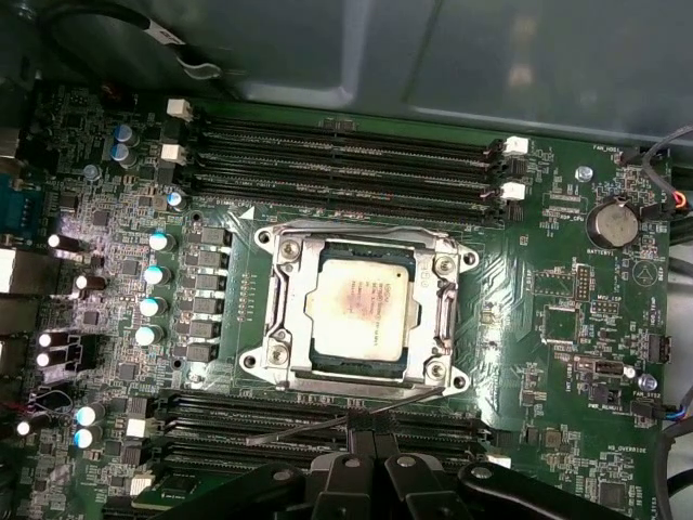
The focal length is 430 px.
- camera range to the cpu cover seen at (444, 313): 19 cm.
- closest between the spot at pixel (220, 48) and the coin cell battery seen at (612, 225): The spot at pixel (220, 48).
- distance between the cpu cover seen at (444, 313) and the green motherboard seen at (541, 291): 5 cm.
